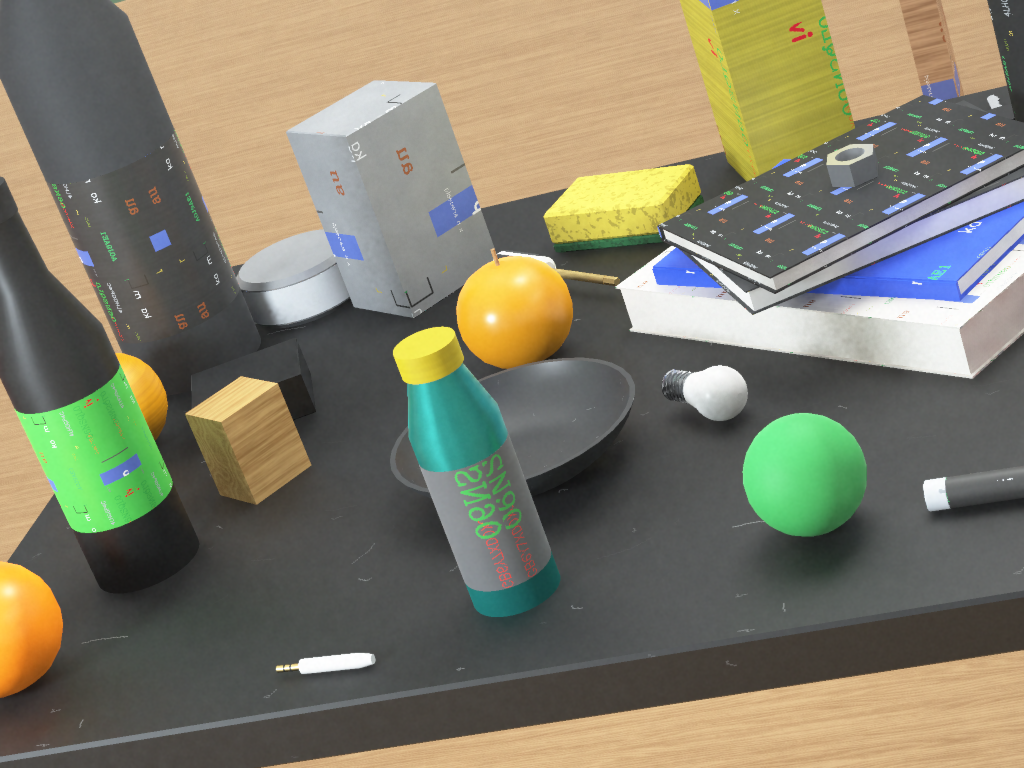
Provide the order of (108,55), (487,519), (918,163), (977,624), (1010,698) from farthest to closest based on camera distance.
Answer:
(1010,698), (108,55), (918,163), (487,519), (977,624)

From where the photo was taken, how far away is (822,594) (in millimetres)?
941

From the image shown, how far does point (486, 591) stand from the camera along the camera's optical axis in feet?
3.300

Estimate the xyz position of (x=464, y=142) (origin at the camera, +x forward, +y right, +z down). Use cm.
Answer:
(390.4, -8.7, -44.3)

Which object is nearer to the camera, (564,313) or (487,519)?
(487,519)

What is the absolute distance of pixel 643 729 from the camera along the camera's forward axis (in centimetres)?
211.1

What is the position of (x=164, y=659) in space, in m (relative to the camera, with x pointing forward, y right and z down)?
(1.079, -0.176, 0.140)

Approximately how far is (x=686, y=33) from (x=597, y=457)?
306.2 cm

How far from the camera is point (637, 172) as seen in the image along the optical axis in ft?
4.572

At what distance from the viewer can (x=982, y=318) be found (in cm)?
107.2

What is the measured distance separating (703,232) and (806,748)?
3.107 ft

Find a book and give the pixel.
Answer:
(841, 222)

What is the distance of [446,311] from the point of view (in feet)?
4.476

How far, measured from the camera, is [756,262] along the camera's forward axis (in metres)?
1.115

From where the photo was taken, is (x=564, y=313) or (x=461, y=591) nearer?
(x=461, y=591)

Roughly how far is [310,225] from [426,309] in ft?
7.951

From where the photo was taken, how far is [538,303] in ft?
3.987

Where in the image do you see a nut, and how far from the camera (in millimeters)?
[852, 165], 1156 millimeters

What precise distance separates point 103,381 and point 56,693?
6.42 inches
